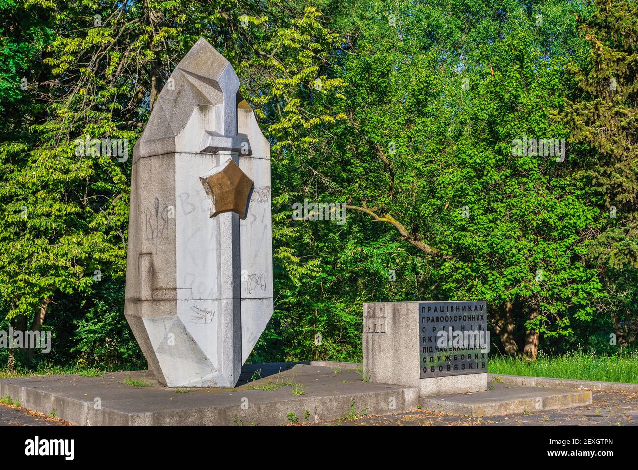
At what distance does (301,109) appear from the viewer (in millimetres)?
19594

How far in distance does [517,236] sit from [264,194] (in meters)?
9.75

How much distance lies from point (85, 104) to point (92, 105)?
1.27 feet

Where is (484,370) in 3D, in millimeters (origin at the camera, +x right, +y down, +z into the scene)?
(2725, 2229, 11391)

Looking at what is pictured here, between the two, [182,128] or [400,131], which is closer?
[182,128]

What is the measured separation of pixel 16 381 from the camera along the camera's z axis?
12.3 metres

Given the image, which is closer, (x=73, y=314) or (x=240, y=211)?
(x=240, y=211)

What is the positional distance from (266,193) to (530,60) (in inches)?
482

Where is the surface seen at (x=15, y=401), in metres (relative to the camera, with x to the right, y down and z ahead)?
(-4.92, 2.71, 11.24)

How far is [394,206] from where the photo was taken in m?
23.0

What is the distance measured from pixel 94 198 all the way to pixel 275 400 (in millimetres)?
10845

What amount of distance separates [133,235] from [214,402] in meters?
3.88

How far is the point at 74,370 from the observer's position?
54.7 ft

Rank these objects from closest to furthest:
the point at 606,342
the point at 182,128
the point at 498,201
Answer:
the point at 182,128 → the point at 498,201 → the point at 606,342

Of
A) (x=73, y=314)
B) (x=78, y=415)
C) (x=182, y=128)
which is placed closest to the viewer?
(x=78, y=415)

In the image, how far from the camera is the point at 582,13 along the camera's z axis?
84.5 ft

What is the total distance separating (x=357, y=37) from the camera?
27.5 metres

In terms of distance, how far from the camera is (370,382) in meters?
11.3

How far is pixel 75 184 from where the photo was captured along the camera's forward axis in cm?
1675

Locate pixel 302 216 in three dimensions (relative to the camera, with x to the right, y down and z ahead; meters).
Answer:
(-0.55, -0.61, 22.59)

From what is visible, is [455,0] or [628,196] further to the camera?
[455,0]

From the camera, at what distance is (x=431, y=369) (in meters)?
10.7

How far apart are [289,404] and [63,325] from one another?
15.9m
